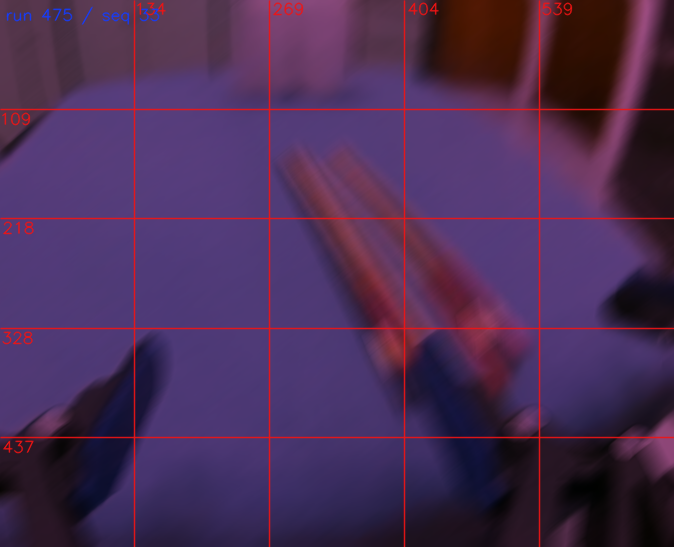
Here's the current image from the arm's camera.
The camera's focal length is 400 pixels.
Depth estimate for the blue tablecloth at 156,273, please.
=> 21.5 cm
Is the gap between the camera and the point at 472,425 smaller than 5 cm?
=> no
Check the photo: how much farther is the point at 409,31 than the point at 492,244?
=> 158.0 cm
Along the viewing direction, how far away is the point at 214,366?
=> 17.6 cm
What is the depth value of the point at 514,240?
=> 27.7 cm
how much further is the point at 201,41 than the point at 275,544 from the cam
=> 165.9 cm
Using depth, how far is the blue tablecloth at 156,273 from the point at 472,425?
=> 19.3 cm
